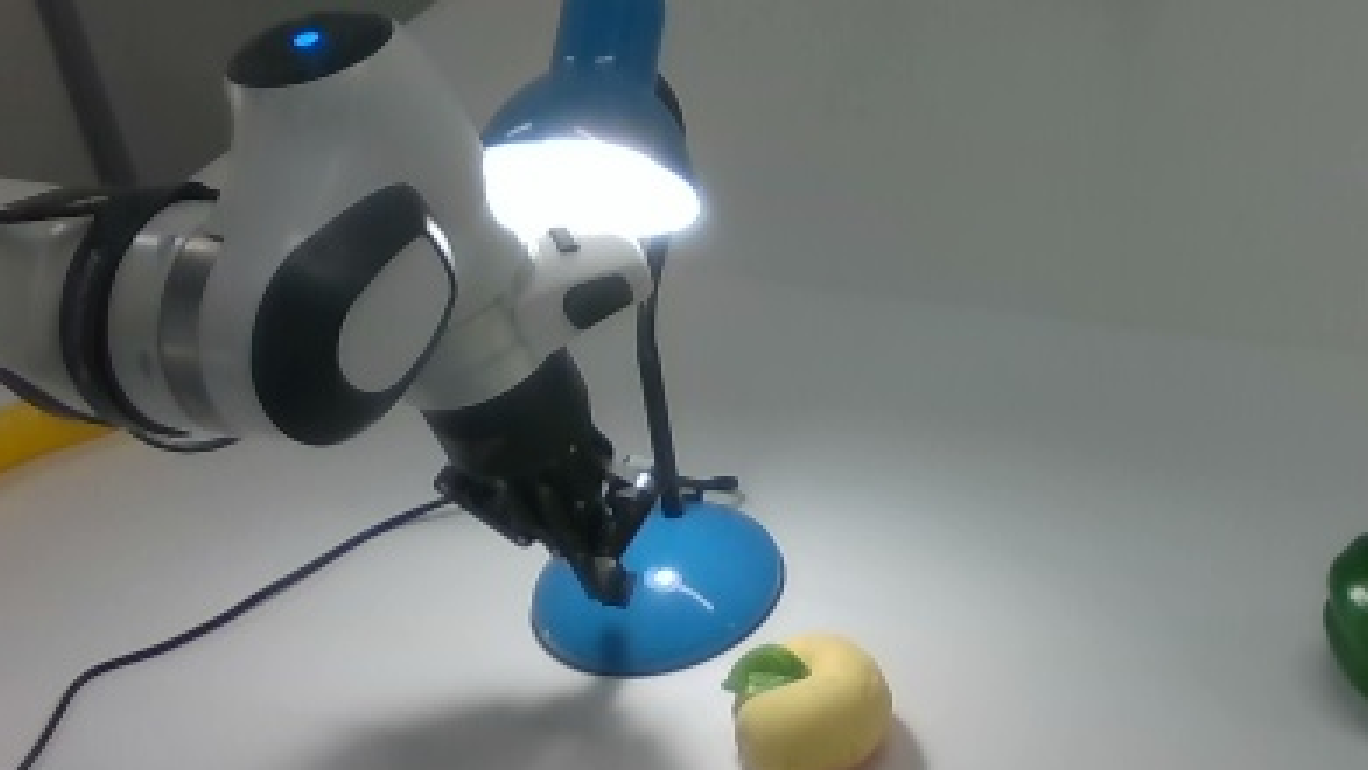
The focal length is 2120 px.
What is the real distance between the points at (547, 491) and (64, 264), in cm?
25.8
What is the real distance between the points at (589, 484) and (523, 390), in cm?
7.2
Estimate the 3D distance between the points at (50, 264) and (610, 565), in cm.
33.5
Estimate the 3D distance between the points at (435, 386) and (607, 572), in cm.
18.0
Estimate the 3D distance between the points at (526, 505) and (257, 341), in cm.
25.4
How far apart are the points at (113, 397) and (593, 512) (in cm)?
26.9
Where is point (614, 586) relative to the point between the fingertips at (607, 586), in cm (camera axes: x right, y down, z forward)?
0.6, -0.2, -1.7
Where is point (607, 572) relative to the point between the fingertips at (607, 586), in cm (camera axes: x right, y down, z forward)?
0.3, -0.9, -2.5
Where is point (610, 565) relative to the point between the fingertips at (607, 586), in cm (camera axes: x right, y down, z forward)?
0.5, -1.3, -2.6
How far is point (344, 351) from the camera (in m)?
0.829
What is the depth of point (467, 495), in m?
1.068
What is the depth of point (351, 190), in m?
0.847
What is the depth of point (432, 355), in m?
0.931
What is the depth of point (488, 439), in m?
0.979
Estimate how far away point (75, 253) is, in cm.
85.7
